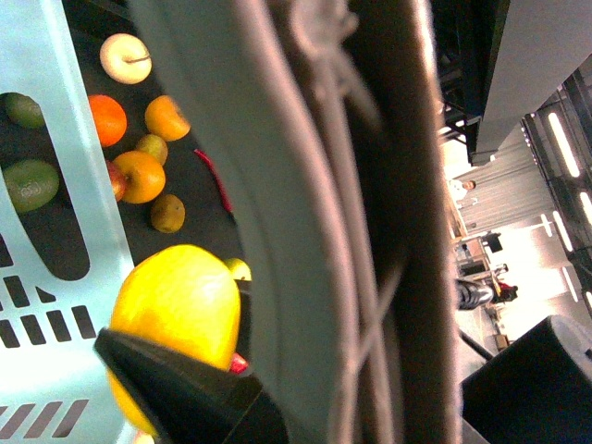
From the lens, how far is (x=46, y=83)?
192mm

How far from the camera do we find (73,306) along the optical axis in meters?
0.231

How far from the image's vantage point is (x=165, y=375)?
12.1 cm

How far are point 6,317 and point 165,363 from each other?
0.190 m

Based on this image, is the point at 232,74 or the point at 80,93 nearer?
the point at 232,74

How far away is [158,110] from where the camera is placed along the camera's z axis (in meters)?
0.652

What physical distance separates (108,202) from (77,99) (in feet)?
0.189

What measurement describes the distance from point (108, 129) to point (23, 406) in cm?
40.9

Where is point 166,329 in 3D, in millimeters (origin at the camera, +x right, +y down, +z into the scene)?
(-49, 39, 140)

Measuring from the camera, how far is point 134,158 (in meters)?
0.554

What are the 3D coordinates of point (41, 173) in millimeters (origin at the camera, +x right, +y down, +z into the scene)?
(-308, -64, 442)

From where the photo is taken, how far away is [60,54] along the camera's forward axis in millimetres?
190

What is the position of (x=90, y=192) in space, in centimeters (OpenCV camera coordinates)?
(-11.6, -1.9, 20.7)

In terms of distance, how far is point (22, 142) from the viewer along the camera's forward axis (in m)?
0.480

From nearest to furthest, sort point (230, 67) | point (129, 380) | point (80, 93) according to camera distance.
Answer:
point (230, 67) < point (129, 380) < point (80, 93)

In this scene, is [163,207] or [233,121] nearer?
[233,121]

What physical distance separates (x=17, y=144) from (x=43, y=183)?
0.084 m

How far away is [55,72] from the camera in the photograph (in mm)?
190

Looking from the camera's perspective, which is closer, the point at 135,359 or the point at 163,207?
the point at 135,359

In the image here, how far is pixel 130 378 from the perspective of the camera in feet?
0.427

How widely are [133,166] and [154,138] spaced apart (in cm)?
11.0

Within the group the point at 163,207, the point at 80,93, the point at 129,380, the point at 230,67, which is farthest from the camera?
the point at 163,207

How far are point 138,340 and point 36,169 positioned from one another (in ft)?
1.369
